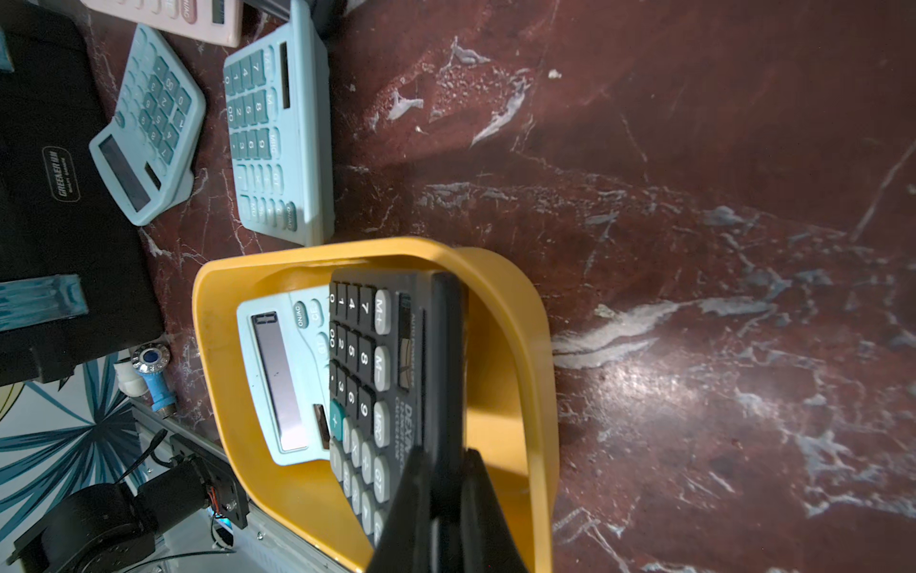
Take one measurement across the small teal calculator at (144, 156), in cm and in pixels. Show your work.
Physical size ≈ 15.1 cm
Endpoints: (123, 211), (182, 64)
Apparent size = sqrt((182 - 123)^2 + (211 - 64)^2) = 158 px
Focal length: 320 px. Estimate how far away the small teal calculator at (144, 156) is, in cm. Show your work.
Depth = focal length * physical size / apparent size = 320 * 15.1 / 158 = 30.6 cm
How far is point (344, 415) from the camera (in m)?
0.17
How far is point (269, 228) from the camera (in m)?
0.24
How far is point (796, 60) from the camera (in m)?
0.10
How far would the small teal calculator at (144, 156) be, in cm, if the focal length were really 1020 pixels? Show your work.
Depth = focal length * physical size / apparent size = 1020 * 15.1 / 158 = 97.5 cm
